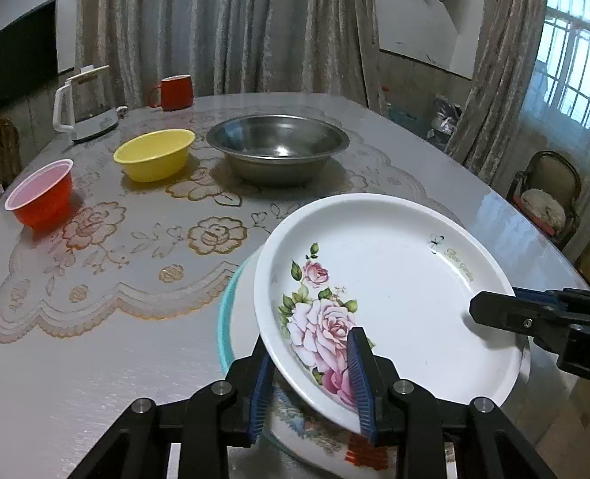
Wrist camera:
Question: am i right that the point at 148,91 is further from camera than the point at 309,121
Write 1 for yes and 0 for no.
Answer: 1

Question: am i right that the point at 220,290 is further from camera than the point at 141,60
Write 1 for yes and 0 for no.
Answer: 0

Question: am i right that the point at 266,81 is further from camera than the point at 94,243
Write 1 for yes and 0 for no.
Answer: 1

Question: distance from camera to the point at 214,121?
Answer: 51.5 cm

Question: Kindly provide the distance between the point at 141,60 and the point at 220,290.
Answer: 186.3 cm

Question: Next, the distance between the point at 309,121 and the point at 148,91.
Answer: 166.6 cm

